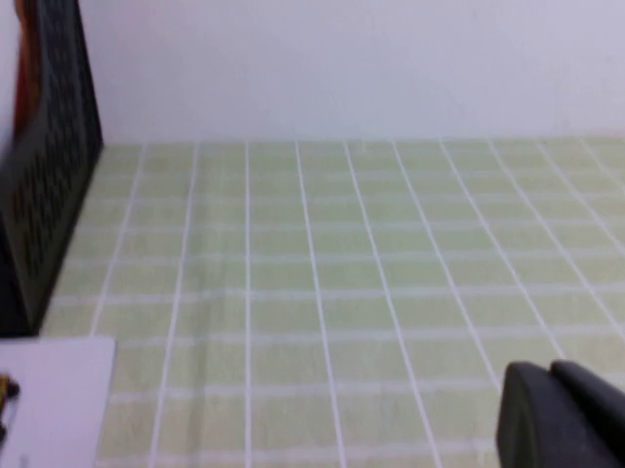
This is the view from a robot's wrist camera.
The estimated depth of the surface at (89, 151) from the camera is 0.490 m.
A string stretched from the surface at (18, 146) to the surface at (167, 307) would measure 0.129 m.
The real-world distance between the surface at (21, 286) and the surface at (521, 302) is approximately 0.313 m.
